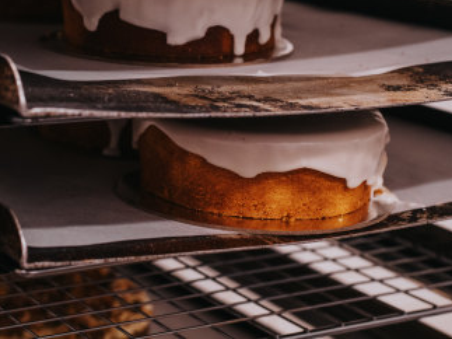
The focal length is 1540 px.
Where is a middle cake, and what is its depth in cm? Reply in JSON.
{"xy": [175, 16], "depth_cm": 123.9}
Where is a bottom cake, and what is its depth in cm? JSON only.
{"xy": [265, 163], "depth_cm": 119.5}
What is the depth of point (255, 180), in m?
1.199
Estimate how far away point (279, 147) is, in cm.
119.2
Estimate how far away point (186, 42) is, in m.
1.251
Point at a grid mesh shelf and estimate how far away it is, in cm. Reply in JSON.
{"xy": [241, 293], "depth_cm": 144.1}
